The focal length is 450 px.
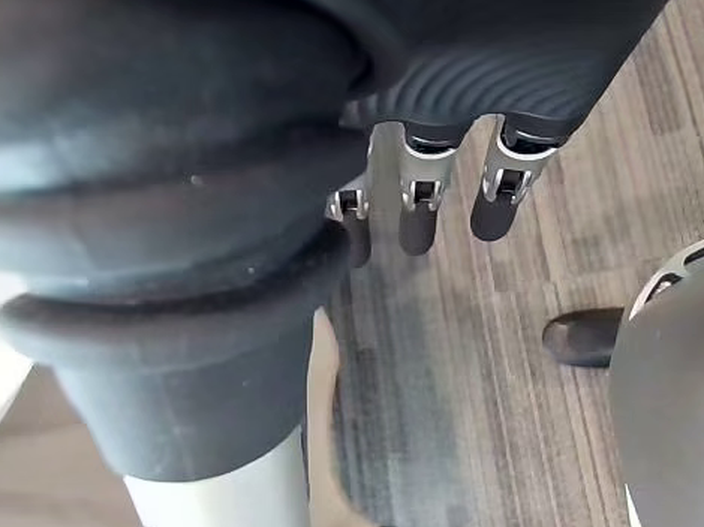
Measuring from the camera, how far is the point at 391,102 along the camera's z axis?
3.06 inches

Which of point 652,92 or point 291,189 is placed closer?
point 291,189

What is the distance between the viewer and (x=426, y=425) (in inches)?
24.83

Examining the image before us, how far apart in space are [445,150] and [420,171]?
0.040 ft

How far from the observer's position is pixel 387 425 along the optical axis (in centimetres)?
65.4

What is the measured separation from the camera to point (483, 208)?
0.596 feet

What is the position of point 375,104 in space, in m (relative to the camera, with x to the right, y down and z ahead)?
(0.004, -0.027, 0.076)

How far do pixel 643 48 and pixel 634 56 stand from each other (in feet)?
0.044

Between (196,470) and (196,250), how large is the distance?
0.035 metres

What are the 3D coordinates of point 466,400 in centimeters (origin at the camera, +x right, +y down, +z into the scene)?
(15.8, 18.9, 61.2)

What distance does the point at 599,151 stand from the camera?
1.916ft

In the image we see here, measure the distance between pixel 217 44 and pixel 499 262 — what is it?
61.6 cm

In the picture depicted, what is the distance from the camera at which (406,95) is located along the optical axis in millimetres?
77

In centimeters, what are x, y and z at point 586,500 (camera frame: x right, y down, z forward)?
(28.7, 29.1, 53.7)

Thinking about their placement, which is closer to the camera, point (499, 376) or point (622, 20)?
point (622, 20)

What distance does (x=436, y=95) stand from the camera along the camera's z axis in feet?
0.259

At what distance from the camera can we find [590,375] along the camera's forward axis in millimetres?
554

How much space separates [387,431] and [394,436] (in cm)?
1.3

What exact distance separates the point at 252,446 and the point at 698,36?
28.89 inches

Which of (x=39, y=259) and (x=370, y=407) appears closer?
(x=39, y=259)

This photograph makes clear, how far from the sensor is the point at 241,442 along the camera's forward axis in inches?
2.67
